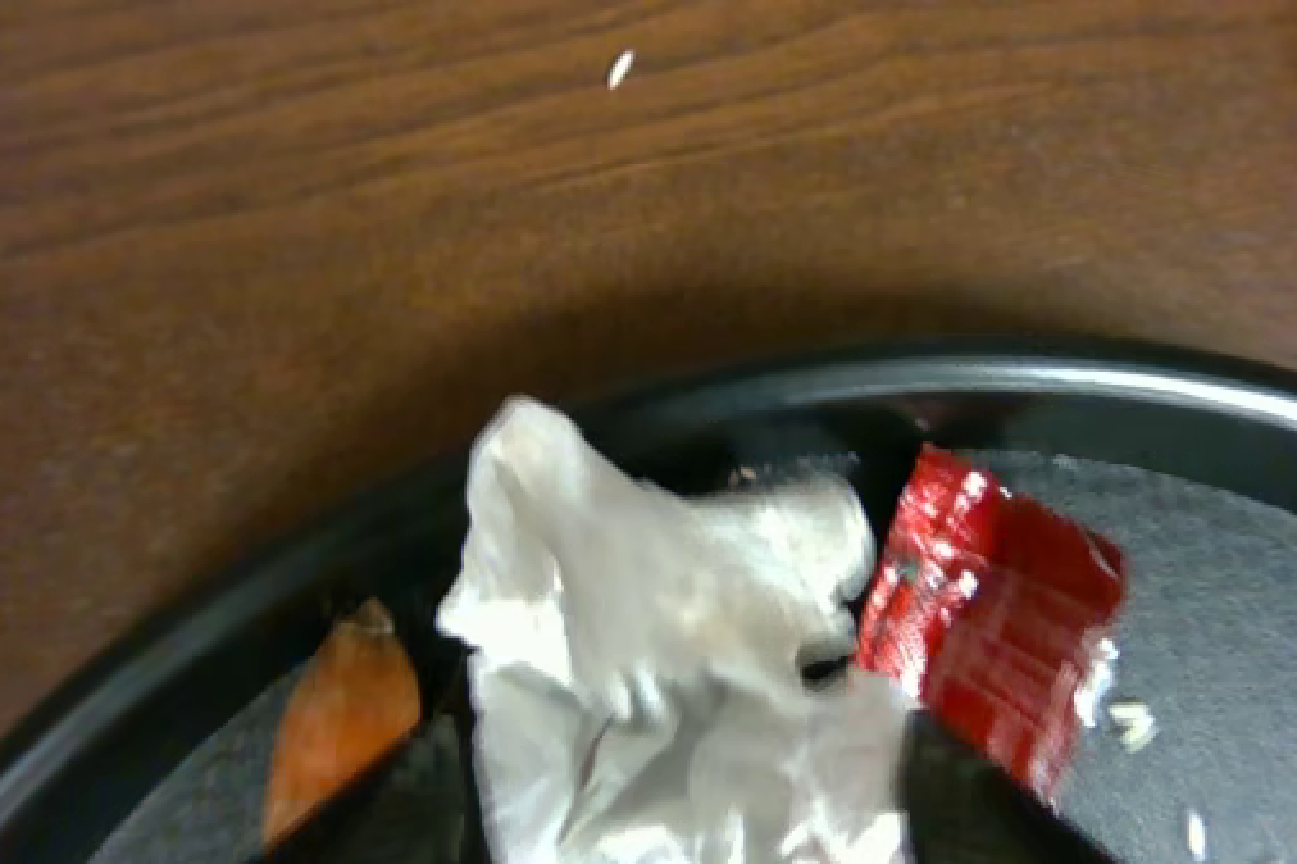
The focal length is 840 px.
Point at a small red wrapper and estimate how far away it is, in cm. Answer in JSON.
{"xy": [988, 619], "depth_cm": 12.0}
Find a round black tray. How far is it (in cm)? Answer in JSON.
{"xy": [1267, 485], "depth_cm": 13.2}
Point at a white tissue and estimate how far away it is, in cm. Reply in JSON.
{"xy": [688, 780], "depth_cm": 10.9}
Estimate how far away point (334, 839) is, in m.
0.066
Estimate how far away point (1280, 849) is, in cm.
13.9
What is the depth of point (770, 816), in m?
0.105
